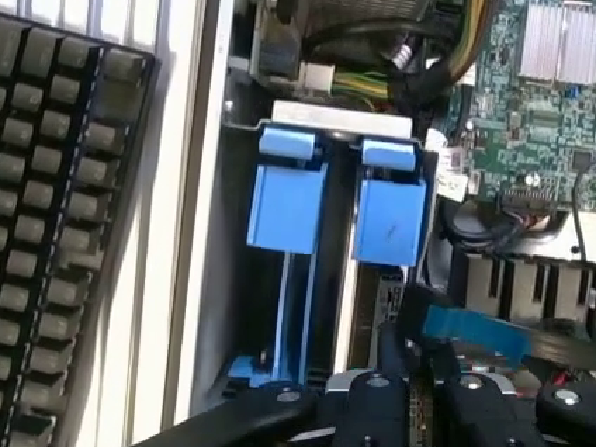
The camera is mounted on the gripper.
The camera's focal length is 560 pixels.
How wide is the blue bay bracket at x=391, y=200, for grasping purposes? (in cm)
2.2 centimeters
Of the two, the blue bay bracket at x=391, y=200 and the keyboard at x=35, y=108, which is closest to the camera?
The blue bay bracket
Guess the length of the blue bay bracket at x=391, y=200. (in cm)
3.9 centimeters
